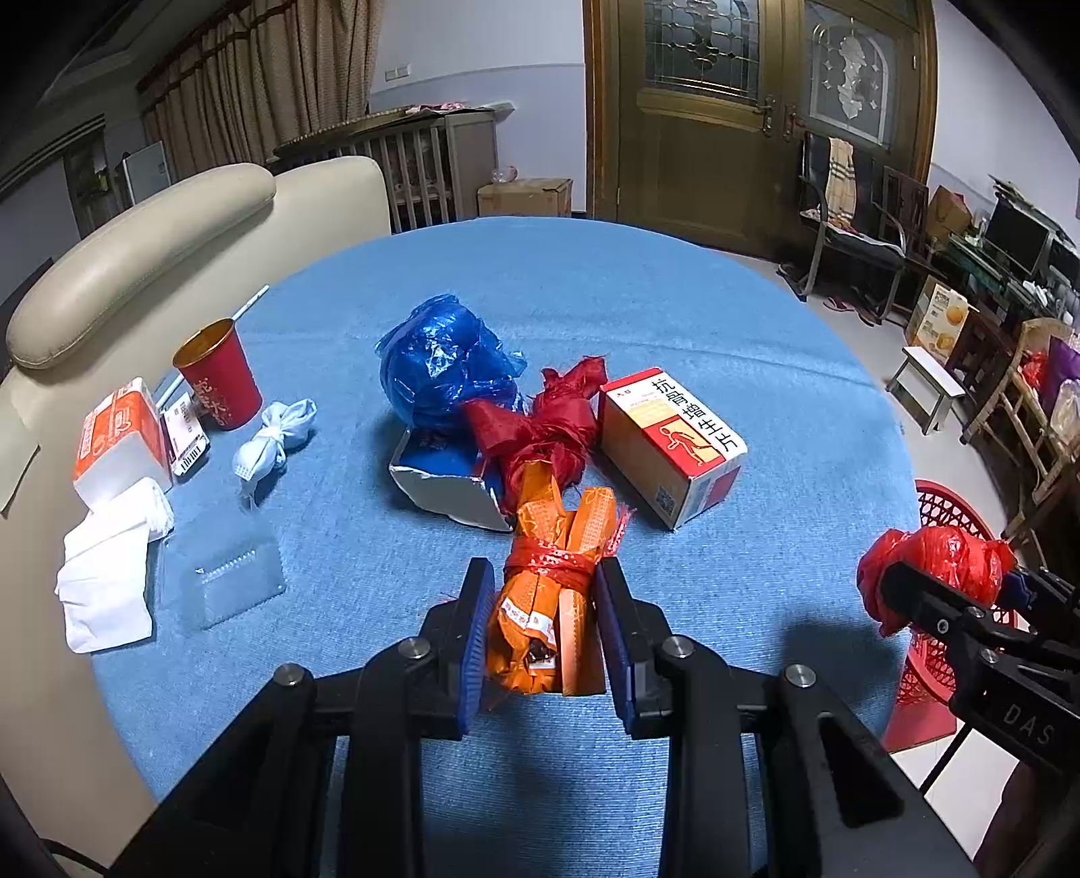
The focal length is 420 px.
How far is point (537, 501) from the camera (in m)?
0.12
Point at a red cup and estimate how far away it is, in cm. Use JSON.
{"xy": [211, 360], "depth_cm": 25.1}
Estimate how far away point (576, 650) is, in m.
0.10
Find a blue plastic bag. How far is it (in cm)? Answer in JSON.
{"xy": [440, 358], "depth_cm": 18.2}
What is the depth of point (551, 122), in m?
1.83
